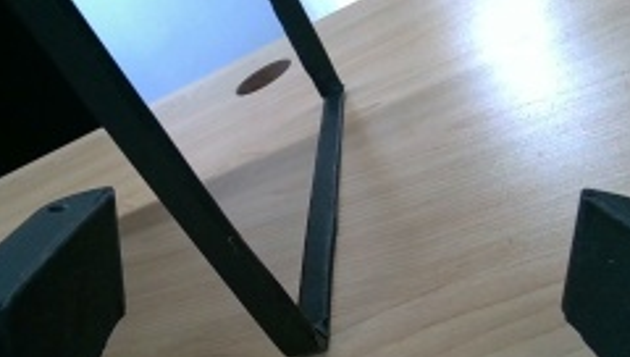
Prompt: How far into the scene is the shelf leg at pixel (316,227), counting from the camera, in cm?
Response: 23.6 centimeters

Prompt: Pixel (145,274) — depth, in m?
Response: 0.279 meters

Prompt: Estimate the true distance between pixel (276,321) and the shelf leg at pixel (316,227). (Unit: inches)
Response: 2.9 inches

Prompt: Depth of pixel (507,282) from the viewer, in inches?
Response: 6.6 inches

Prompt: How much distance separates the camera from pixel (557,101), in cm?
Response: 23.0 centimeters

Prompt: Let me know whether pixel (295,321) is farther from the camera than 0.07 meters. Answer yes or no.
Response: Yes

